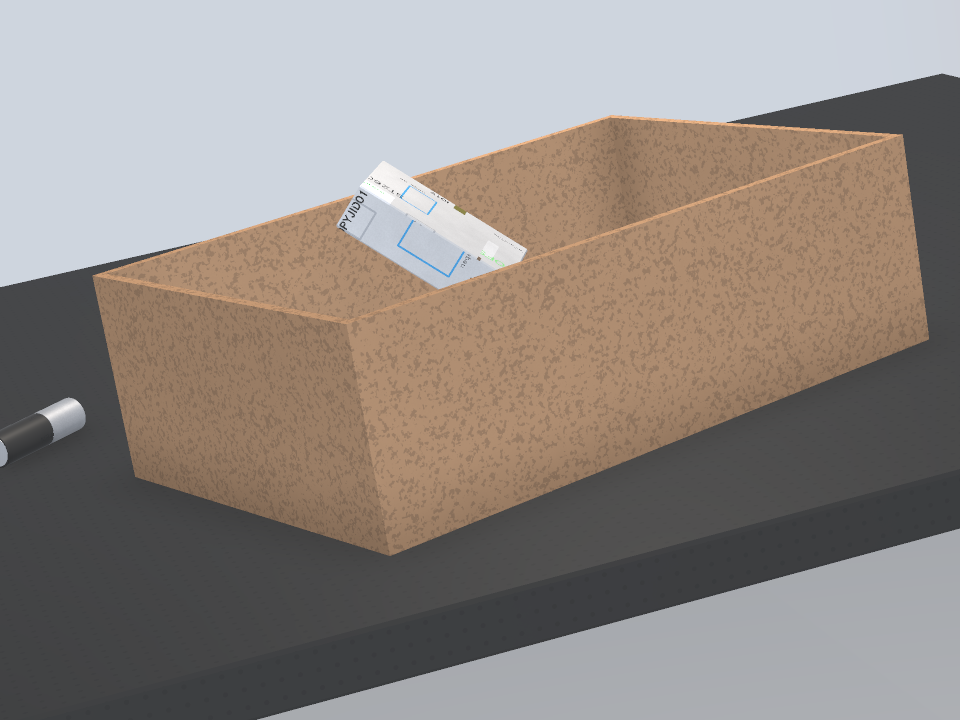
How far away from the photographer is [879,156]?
1.488 metres

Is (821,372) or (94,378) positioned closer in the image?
(821,372)

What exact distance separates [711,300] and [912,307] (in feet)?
0.496

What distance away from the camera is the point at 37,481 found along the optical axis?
61.27 inches

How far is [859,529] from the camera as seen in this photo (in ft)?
4.243

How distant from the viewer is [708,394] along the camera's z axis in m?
1.434

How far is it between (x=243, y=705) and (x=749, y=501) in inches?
10.66

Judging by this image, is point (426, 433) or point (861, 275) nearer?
point (426, 433)

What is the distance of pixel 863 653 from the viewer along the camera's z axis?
3.307 metres

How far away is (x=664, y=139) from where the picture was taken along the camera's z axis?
1.659 m

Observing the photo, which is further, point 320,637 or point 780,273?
point 780,273

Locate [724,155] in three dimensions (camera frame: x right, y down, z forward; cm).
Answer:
(14.8, -12.4, 161.7)

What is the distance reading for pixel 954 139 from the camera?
203.1 cm

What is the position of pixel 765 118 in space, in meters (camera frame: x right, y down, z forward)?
(0.238, -0.202, 2.235)

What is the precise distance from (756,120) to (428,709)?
1.338m

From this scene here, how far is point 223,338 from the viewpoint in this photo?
4.583ft

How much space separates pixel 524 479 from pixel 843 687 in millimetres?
1925
